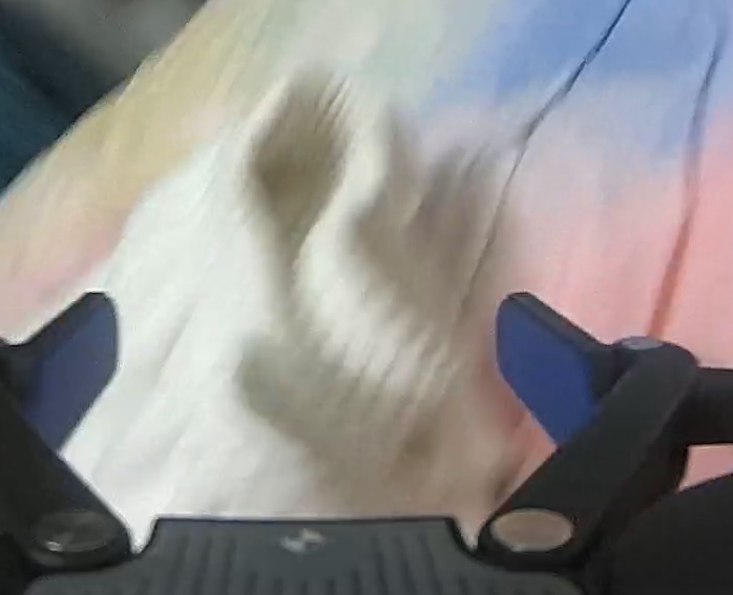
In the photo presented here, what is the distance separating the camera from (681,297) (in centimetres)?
24.9

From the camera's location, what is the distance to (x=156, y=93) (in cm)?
68.1

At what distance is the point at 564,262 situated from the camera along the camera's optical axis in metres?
0.288

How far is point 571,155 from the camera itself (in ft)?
1.019

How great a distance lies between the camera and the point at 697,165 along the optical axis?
267 millimetres

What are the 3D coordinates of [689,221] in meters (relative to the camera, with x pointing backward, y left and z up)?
(-0.260, -0.114, 0.023)

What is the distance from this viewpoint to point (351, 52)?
46.1cm

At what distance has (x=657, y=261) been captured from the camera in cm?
26.0

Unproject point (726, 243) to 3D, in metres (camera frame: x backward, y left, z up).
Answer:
(-0.246, -0.122, 0.013)

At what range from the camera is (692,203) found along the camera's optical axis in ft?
0.859

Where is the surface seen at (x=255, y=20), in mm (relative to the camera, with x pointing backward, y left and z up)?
(-584, 87, 216)

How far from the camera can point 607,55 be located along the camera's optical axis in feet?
1.049
